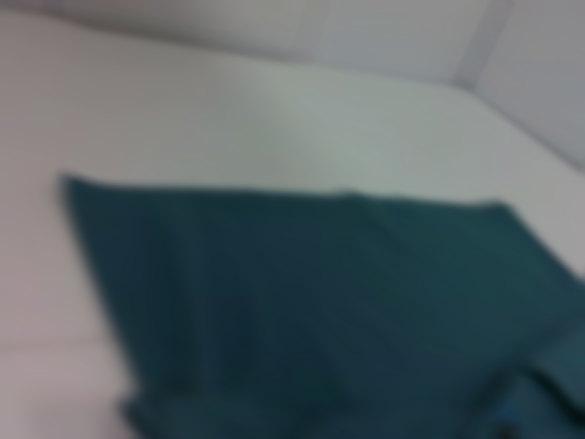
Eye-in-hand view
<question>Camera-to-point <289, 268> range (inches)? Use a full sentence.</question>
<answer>Point <289, 268> has a depth from the camera of 18.7in.</answer>
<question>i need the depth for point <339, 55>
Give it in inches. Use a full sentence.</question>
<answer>In camera coordinates, point <339, 55> has a depth of 38.9in.</answer>
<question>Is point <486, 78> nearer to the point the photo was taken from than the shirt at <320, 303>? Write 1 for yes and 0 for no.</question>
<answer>0</answer>
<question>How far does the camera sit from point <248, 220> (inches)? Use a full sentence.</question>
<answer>From the viewpoint of this photo, point <248, 220> is 20.2in away.</answer>
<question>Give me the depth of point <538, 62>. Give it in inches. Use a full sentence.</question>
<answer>Looking through the camera, point <538, 62> is about 39.7in away.</answer>
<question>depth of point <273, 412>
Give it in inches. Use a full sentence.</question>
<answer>Relative to the camera, point <273, 412> sits at a depth of 13.7in.</answer>
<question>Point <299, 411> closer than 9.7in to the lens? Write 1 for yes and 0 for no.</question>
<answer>0</answer>
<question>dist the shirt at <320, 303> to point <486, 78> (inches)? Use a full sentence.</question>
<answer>In the real scene, the shirt at <320, 303> and point <486, 78> are separated by 32.6in, point to point.</answer>
